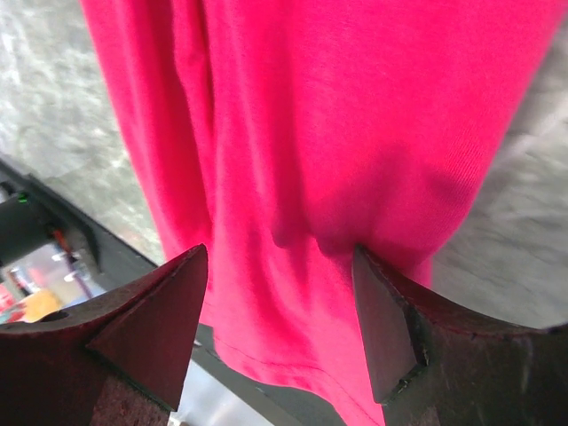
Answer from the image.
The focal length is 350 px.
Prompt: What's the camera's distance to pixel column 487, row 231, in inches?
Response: 4.4 in.

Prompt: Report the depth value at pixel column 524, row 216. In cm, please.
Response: 10.2 cm.

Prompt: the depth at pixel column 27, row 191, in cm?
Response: 38.7 cm.

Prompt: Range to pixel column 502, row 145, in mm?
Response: 96 mm.

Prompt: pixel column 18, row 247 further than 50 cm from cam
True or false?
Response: False.

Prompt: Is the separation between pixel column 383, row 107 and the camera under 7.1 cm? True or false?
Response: False.

